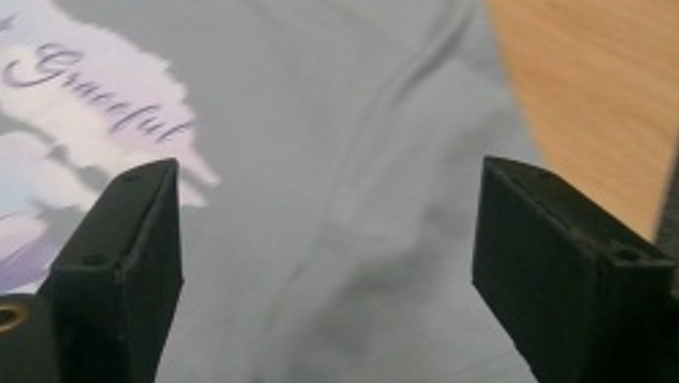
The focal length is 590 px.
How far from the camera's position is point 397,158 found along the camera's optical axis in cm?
24.9

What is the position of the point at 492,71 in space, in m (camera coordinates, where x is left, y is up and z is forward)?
(-0.072, 0.057, 0.287)

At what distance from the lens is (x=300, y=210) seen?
230 millimetres

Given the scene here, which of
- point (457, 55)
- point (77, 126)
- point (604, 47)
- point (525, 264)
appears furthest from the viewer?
point (604, 47)

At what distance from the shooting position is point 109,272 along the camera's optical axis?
0.066 meters

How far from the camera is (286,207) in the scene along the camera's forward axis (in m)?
0.230

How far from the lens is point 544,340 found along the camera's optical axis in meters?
0.085

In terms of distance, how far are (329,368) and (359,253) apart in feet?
0.146

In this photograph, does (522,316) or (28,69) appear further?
(28,69)

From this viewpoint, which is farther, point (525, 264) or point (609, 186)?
point (609, 186)

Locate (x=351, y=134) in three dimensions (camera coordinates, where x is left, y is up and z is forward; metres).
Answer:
(-0.005, 0.024, 0.252)

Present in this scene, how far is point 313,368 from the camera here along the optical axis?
0.204 metres

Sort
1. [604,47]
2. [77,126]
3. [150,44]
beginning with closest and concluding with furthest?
[77,126], [150,44], [604,47]

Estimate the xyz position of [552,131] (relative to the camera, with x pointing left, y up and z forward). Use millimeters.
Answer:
(-96, 27, 279)

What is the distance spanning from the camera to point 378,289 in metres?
0.224

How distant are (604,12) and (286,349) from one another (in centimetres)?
25.1

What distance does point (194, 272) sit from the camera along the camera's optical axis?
211 mm

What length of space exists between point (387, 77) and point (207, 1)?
0.307 feet

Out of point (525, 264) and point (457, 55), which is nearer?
point (525, 264)

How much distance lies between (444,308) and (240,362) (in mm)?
78

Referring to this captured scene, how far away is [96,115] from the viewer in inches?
9.28

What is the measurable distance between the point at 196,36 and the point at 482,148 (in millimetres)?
137
